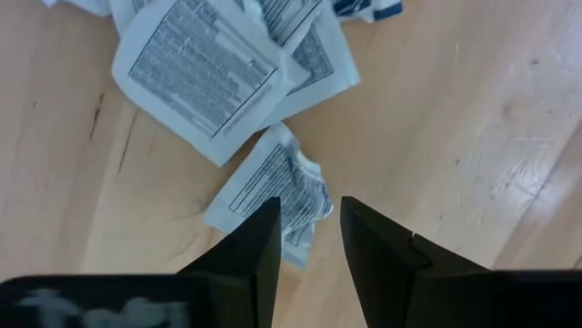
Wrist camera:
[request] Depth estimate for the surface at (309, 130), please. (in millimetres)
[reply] Depth: 115 millimetres.
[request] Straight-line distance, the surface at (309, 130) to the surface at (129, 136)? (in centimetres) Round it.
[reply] About 7 centimetres.
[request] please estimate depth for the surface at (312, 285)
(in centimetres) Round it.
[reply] Around 13 centimetres.
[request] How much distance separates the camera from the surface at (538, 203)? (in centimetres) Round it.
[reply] Maybe 14 centimetres.
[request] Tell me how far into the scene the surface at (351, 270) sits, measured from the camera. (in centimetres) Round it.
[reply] The depth is 10 centimetres.
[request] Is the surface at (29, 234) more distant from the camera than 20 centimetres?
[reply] no
